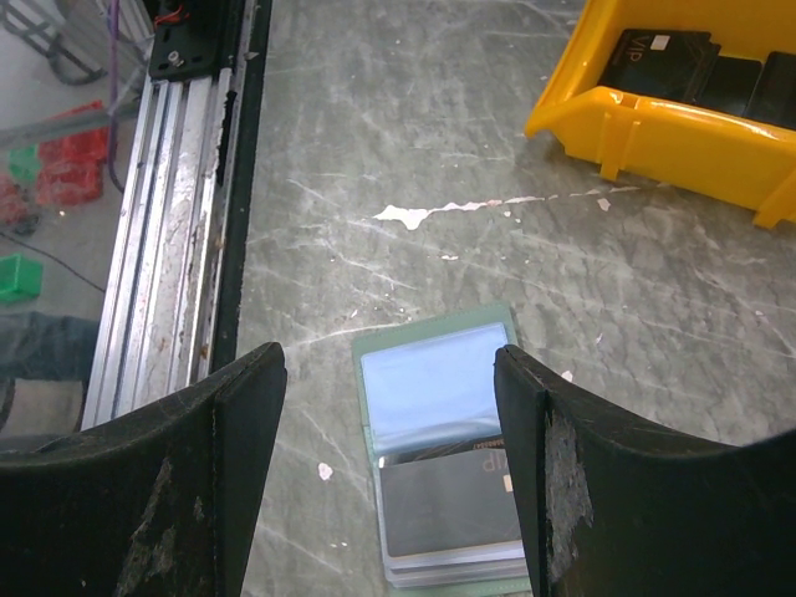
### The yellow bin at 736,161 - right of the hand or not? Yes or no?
yes

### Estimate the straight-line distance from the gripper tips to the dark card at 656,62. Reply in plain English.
About 280 mm from the dark card at 656,62.

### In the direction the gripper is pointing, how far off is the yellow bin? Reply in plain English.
Approx. 122 mm.

